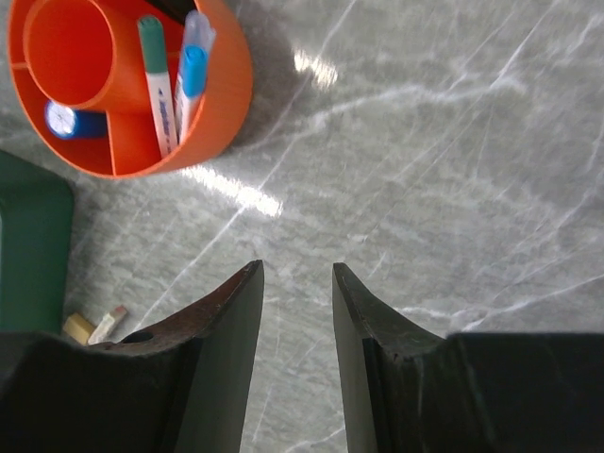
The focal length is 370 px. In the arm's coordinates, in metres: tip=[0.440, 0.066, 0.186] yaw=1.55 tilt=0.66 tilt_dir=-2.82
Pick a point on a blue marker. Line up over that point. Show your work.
Blue marker: at (192, 66)
Spot straight below the gripper: (357, 194)
Offset right in the image ≈ -0.074 m
Offset up in the image ≈ 0.086 m
Image right, in the arm's axes = (cos(yaw), sin(yaw)) = (cos(1.55), sin(1.55)) = (0.021, 1.000)
Image up, in the arm's axes = (-sin(yaw), cos(yaw)) = (-1.000, 0.021)
Move = offset right × image right + offset up × image up = -0.074 × (0.021, 1.000) + 0.086 × (-1.000, 0.021) = (-0.088, -0.072) m
Target = tip + move = (0.440, 0.066) + (-0.088, -0.072) = (0.352, -0.006) m
Length of the move = √((-0.088)² + (-0.072)²) = 0.114 m
Lined up already (within 0.02 m)? 0.114 ≥ 0.02, so no
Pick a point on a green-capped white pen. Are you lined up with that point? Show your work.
Green-capped white pen: at (156, 75)
Spot straight below the gripper: (357, 194)
Offset right in the image ≈ -0.109 m
Offset up in the image ≈ 0.085 m
Image right, in the arm's axes = (cos(yaw), sin(yaw)) = (cos(1.55), sin(1.55)) = (0.021, 1.000)
Image up, in the arm's axes = (-sin(yaw), cos(yaw)) = (-1.000, 0.021)
Move = offset right × image right + offset up × image up = -0.109 × (0.021, 1.000) + 0.085 × (-1.000, 0.021) = (-0.087, -0.107) m
Target = tip + move = (0.440, 0.066) + (-0.087, -0.107) = (0.353, -0.041) m
Length of the move = √((-0.087)² + (-0.107)²) = 0.138 m
Lined up (within 0.02 m)? 0.138 ≥ 0.02, so no
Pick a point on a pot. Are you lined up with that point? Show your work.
Pot: at (123, 85)
Spot straight below the gripper: (357, 194)
Offset right in the image ≈ -0.124 m
Offset up in the image ≈ 0.079 m
Image right, in the arm's axes = (cos(yaw), sin(yaw)) = (cos(1.55), sin(1.55)) = (0.021, 1.000)
Image up, in the arm's axes = (-sin(yaw), cos(yaw)) = (-1.000, 0.021)
Move = offset right × image right + offset up × image up = -0.124 × (0.021, 1.000) + 0.079 × (-1.000, 0.021) = (-0.082, -0.122) m
Target = tip + move = (0.440, 0.066) + (-0.082, -0.122) = (0.358, -0.056) m
Length of the move = √((-0.082)² + (-0.122)²) = 0.147 m
Lined up (within 0.02 m)? 0.147 ≥ 0.02, so no
